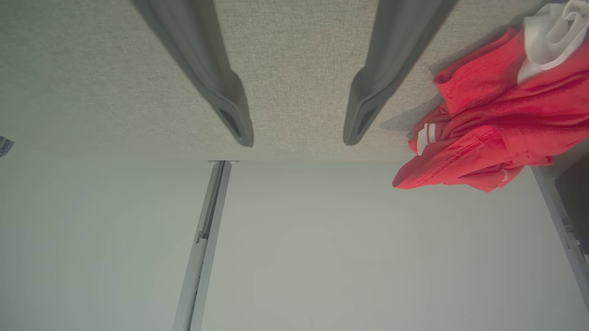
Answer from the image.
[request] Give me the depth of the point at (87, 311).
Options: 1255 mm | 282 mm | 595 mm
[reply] 595 mm
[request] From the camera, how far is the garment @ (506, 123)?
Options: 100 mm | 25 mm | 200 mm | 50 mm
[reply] 200 mm
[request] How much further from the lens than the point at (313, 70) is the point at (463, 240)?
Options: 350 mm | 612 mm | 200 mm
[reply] 350 mm
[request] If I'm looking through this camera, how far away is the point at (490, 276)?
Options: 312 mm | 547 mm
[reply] 547 mm
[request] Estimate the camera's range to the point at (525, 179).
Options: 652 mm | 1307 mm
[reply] 652 mm
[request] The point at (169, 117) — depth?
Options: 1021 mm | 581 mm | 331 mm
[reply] 331 mm
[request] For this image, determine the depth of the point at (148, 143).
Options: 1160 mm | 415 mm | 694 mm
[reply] 415 mm
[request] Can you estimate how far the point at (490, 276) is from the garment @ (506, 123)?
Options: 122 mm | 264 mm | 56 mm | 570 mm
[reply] 570 mm
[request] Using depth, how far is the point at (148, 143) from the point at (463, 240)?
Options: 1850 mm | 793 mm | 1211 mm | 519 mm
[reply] 793 mm
